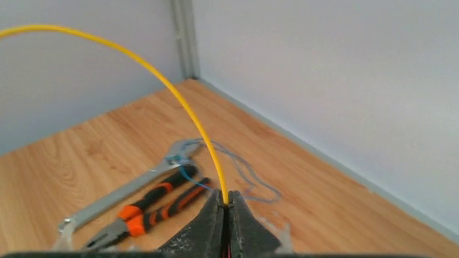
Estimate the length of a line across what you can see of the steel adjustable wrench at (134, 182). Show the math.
Real span ≈ 22.1 cm
Opposite edges: (74, 225), (193, 142)
Span in pixels = √((193 - 74)² + (225 - 142)²) = 145 px
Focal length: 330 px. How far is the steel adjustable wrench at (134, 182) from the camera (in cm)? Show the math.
Depth = focal length × real span / span in pixels = 330 × 22.1 / 145 = 50.3 cm
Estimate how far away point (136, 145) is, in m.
0.581
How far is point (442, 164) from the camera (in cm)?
39.2
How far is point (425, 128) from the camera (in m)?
0.390
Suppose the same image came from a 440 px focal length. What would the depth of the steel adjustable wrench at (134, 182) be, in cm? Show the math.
Depth = focal length × real span / span in pixels = 440 × 22.1 / 145 = 67.1 cm
